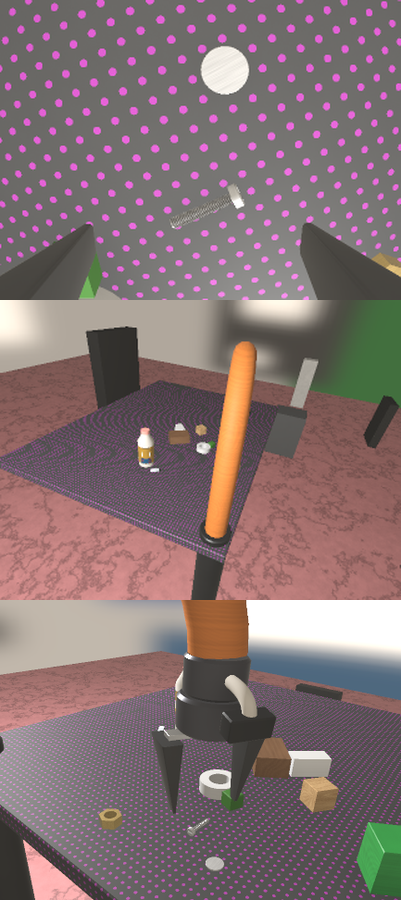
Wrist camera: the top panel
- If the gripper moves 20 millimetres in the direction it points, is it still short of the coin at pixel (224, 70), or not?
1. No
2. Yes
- 2
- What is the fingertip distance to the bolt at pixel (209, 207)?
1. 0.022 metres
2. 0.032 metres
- 2
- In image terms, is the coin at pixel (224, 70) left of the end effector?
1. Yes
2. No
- 2
